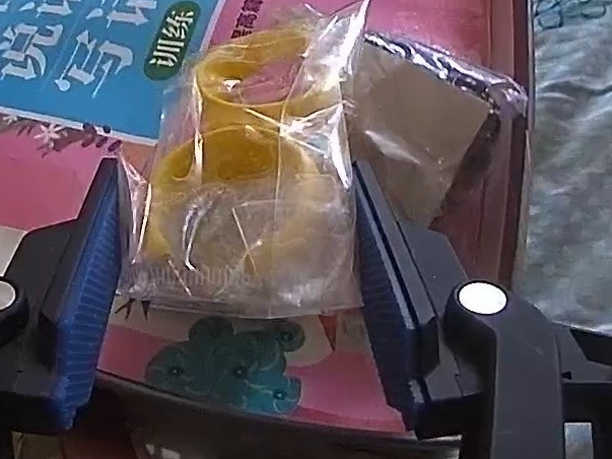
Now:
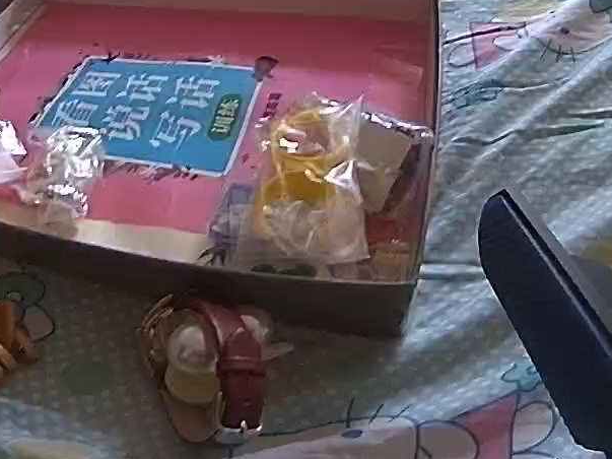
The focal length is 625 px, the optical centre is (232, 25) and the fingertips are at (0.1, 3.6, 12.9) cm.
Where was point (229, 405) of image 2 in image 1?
out of view
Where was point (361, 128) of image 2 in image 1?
[385, 70]
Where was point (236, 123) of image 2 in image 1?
[188, 50]
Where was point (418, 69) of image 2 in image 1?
out of view
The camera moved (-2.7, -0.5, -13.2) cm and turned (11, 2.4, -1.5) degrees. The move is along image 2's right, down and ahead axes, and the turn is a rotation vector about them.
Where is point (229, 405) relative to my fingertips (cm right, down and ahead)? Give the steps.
Match in image 1: out of view, so can't triangulate
Depth ≈ 17.3 cm
Right of the camera ≈ -0.1 cm
Down from the camera ≈ 12.2 cm
Offset = (right, down, depth) − fingertips = (-0.1, 12.2, 17.3) − (0.1, 3.6, 12.9) = (-0.2, 8.6, 4.4) cm
Would closing now pinch that exact spot? no
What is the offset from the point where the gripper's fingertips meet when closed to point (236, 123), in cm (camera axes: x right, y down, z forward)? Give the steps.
Match in image 1: (188, 50)
Lens distortion: small
Without the rotation = (188, 50) rotated by (-11, -2.4, 1.5) degrees = (158, 171)
Parallax in x = 158 − 236 = -78 px
Pixels from centre = 158 − 232 = -74 px
Depth = (focal length × move right − pixels from centre × move ahead) / parallax = (625 × (-2.7) − (-74) × (-13.2)) / (-78) = (-1687.5 − 976.8) / (-78) = -2664.3 / (-78) = 34.2 cm
Right of the camera = (x − centre x) × depth / focal length = (236 − 232) × 34.2 / 625 = 0.2 cm
Down from the camera = (y − centre y) × depth / focal length = (123 − 25) × 34.2 / 625 = 5.4 cm
Offset = (right, down, depth) − fingertips = (0.2, 5.4, 34.2) − (0.1, 3.6, 12.9) = (0.1, 1.8, 21.3) cm
Would closing now pinch that exact spot? no
